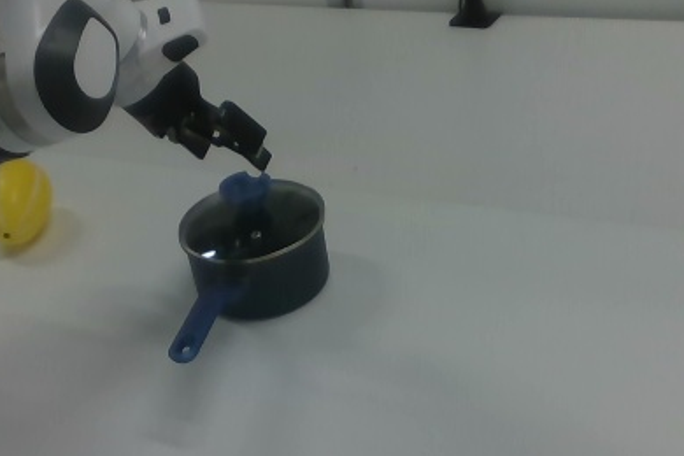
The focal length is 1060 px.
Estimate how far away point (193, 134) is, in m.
1.06
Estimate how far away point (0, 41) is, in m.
0.86
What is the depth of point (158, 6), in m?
0.98
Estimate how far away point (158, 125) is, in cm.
103.2
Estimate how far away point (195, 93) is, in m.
1.03
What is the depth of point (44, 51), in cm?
85.1
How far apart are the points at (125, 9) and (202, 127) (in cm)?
15.2
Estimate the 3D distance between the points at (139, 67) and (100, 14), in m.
0.07
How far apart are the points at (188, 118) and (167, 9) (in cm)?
11.7
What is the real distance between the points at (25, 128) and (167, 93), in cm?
17.2
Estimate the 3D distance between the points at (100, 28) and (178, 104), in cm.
14.3
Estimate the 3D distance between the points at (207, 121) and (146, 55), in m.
0.11
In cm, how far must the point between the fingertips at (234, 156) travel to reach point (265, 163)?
5.7
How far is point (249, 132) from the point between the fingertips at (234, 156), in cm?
7.9
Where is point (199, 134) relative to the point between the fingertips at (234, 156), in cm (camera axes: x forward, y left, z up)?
-8.1, 2.9, 1.6
